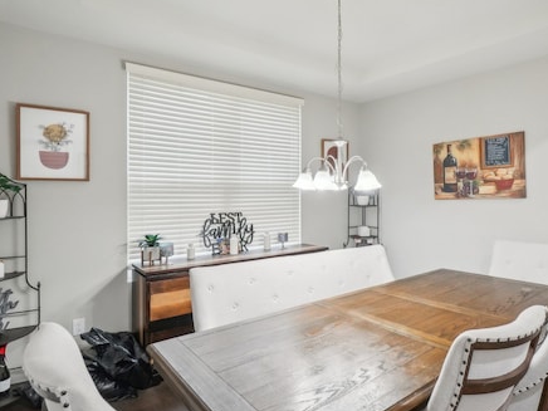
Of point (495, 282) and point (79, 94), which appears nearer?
point (495, 282)

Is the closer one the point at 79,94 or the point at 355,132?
the point at 79,94

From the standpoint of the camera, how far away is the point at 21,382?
2762 mm

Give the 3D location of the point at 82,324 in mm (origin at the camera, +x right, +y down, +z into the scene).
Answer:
(-1423, 898, 2944)

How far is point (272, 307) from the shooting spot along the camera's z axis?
7.42 ft

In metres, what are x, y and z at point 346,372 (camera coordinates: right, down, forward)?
(0.25, 0.57, 1.23)

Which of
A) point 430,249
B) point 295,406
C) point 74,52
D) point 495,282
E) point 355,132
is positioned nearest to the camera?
point 295,406

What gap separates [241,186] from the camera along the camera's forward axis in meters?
3.74

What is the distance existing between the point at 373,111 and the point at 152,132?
8.62 ft

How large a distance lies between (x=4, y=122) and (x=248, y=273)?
201 centimetres

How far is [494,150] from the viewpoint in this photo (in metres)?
3.20

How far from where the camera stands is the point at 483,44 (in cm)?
280

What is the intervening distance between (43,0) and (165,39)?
0.77 metres

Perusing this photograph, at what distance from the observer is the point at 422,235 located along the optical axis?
3.87 m

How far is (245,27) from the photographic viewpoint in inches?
116

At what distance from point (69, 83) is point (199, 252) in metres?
1.68

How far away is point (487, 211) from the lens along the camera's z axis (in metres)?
3.29

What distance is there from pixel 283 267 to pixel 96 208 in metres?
1.62

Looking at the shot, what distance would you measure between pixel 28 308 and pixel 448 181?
371 cm

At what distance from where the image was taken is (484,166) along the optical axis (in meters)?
3.29

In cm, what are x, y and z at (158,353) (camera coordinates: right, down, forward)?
(-44, 58, 150)

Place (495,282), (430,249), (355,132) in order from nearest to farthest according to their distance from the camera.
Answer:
(495,282) < (430,249) < (355,132)

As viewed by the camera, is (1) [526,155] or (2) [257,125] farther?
(2) [257,125]
